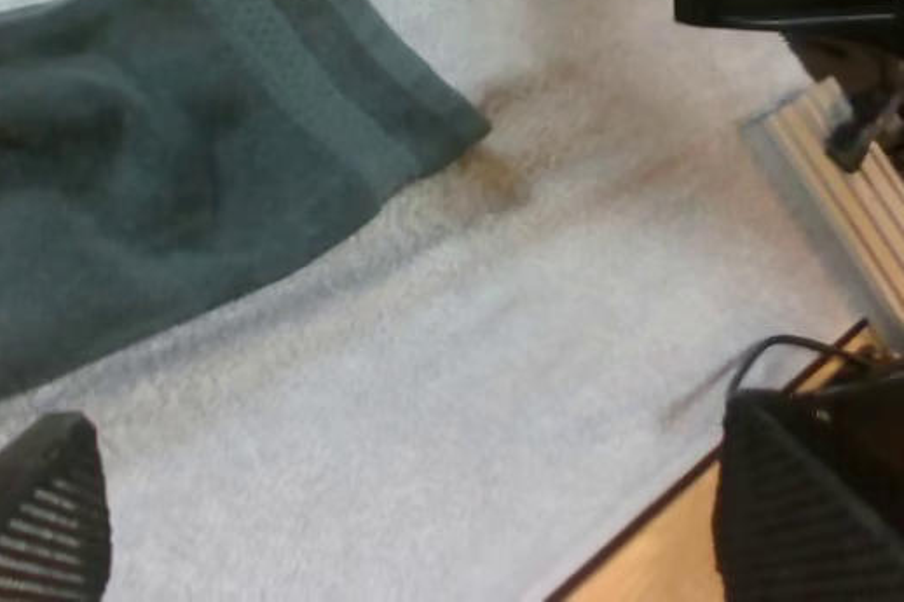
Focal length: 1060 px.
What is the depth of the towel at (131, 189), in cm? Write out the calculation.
True span ≈ 14.0 cm
Opposite edges: (62, 0), (180, 321)
Span in pixels = √((180 - 62)² + (321 - 0)²) = 342 px
Depth = focal length · true span / span in pixels = 1060 · 14.0 / 342 = 43.4 cm
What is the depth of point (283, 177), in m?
0.45
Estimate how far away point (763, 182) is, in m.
0.60
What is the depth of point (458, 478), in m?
0.43
